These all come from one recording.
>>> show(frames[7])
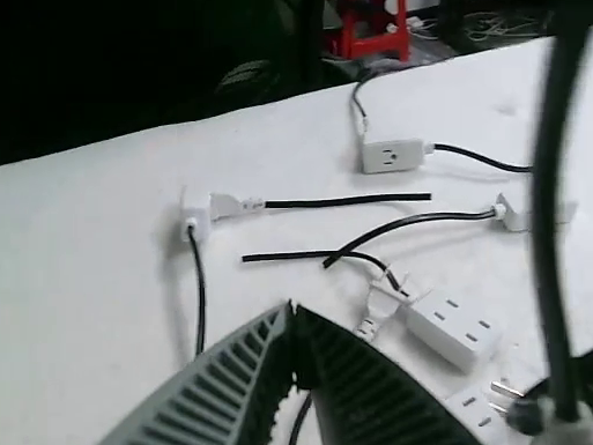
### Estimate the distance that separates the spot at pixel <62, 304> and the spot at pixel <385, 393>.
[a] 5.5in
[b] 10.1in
[b] 10.1in

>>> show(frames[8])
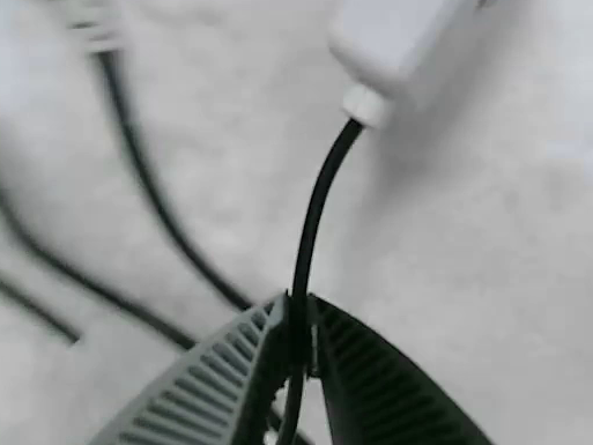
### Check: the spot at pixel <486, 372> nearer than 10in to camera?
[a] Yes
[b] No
[a] Yes

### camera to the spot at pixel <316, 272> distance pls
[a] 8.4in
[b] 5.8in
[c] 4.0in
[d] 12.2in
[b] 5.8in

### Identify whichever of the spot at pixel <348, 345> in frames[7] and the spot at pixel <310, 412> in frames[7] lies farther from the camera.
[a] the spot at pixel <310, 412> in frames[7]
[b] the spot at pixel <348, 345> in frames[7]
[a] the spot at pixel <310, 412> in frames[7]

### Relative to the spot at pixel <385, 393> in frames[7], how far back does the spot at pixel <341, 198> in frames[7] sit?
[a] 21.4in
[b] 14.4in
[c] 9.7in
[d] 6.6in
[c] 9.7in

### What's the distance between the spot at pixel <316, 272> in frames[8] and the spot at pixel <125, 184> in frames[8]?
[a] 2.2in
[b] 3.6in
[a] 2.2in

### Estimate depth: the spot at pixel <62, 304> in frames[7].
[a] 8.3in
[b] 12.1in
[b] 12.1in

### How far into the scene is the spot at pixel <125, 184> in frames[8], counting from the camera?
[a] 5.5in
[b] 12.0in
[a] 5.5in

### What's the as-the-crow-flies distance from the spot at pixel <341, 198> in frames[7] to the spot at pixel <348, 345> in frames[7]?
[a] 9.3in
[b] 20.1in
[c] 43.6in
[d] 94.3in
[a] 9.3in

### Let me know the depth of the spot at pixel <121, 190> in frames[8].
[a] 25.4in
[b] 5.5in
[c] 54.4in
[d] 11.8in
[b] 5.5in

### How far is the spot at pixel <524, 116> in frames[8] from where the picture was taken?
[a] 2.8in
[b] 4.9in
[b] 4.9in

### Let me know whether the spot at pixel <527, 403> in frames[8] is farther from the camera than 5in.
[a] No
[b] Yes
[b] Yes

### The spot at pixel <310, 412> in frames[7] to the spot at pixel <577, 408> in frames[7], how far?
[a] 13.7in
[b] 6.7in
[b] 6.7in

